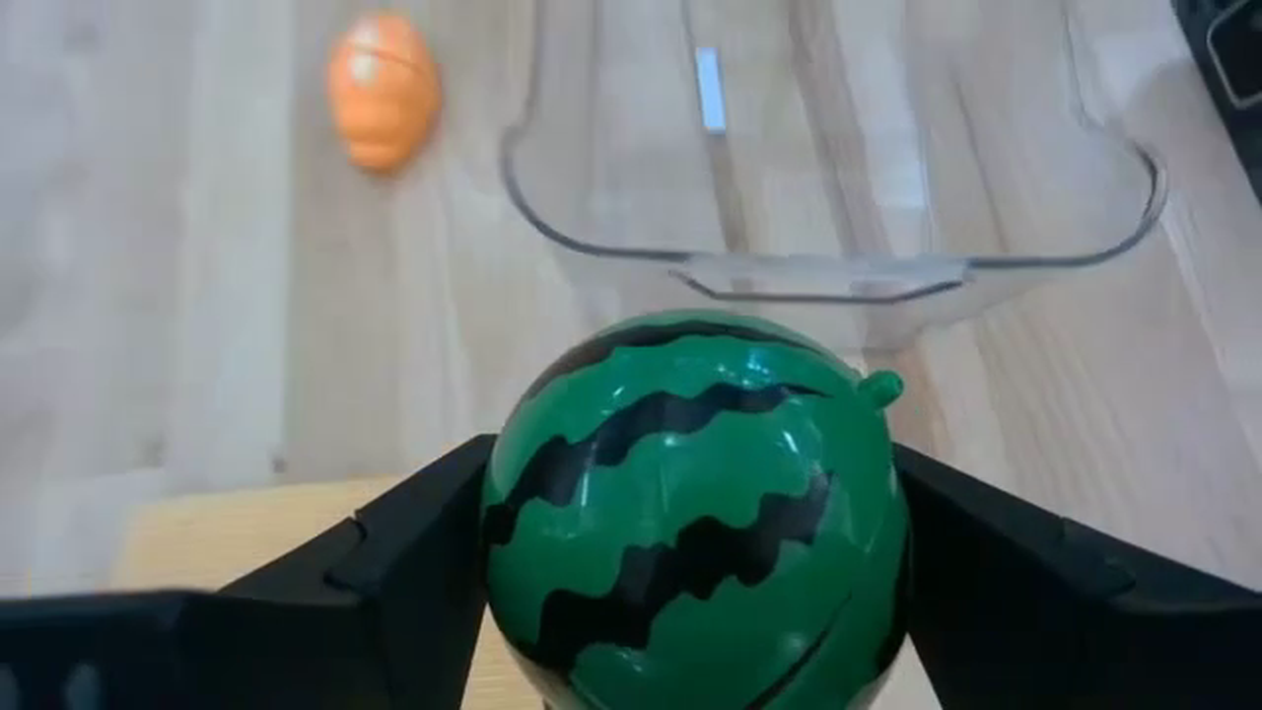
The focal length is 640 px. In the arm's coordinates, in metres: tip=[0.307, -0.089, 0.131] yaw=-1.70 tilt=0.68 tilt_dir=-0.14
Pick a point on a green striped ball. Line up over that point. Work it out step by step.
Green striped ball: at (695, 517)
Spot straight below the gripper: (695, 472)
Offset right in the image ≈ -0.004 m
Offset up in the image ≈ -0.012 m
Image right, in the arm's axes = (cos(yaw), sin(yaw)) = (cos(-1.70), sin(-1.70)) = (-0.129, -0.992)
Image up, in the arm's axes = (-sin(yaw), cos(yaw)) = (0.992, -0.129)
Move = offset right × image right + offset up × image up = -0.004 × (-0.129, -0.992) + (-0.012) × (0.992, -0.129) = (-0.011, 0.006) m
New position = tip + move = (0.307, -0.089) + (-0.011, 0.006) = (0.296, -0.083) m
Length of the move = √((-0.011)² + 0.006²) = 0.013 m
Lined up before the move (within 0.02 m)? 0.013 < 0.02, so yes
